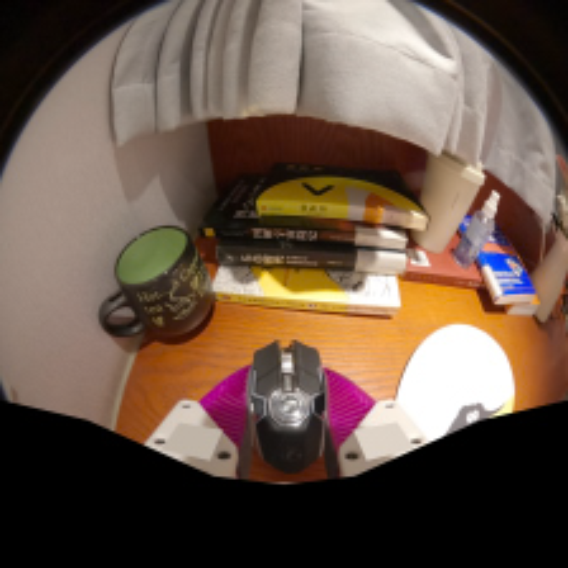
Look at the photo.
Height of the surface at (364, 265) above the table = 4.4 centimetres
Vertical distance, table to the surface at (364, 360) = 0.0 centimetres
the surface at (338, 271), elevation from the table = 2.9 centimetres
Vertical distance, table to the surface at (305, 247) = 5.4 centimetres
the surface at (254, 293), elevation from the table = 2.0 centimetres
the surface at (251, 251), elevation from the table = 4.8 centimetres
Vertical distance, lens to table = 21.3 centimetres
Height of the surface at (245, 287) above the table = 2.1 centimetres
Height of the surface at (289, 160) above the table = 9.0 centimetres
